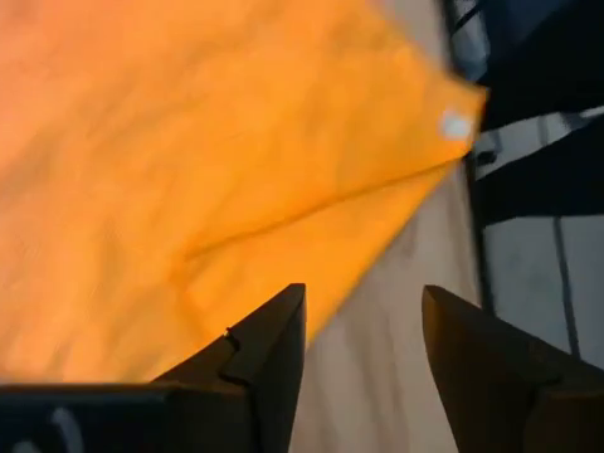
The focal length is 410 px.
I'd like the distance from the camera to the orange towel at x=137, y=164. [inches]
Around 8.3 inches.
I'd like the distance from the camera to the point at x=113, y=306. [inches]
Around 7.9 inches.
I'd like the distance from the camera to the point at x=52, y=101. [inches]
Around 7.7 inches.
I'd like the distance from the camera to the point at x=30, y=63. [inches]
Around 7.6 inches.
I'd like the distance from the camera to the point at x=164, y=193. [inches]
Around 8.5 inches.
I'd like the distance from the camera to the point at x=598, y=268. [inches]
Around 67.2 inches.
